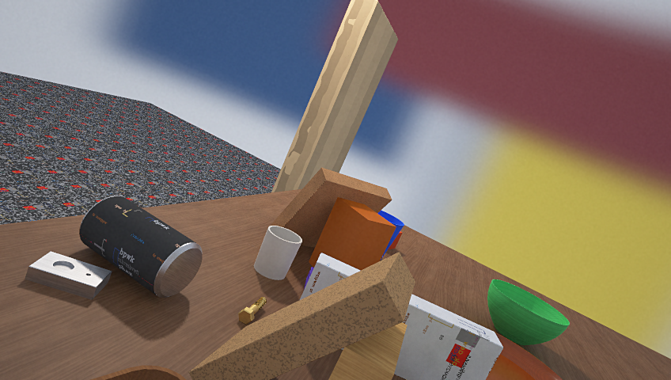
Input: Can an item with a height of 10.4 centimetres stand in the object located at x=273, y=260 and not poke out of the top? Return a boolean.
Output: false
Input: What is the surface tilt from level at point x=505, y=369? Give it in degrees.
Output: 0
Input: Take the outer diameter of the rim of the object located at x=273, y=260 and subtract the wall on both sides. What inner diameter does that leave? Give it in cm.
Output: 4.8
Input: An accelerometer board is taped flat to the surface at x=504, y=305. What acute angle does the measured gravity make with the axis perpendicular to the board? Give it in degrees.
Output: 78
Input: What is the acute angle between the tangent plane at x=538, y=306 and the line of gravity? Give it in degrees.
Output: 11
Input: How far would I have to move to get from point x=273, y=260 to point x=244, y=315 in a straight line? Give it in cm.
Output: 13.3
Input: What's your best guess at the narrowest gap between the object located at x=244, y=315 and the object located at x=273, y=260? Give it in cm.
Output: 8.1
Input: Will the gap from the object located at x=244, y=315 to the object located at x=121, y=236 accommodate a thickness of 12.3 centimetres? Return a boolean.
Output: false
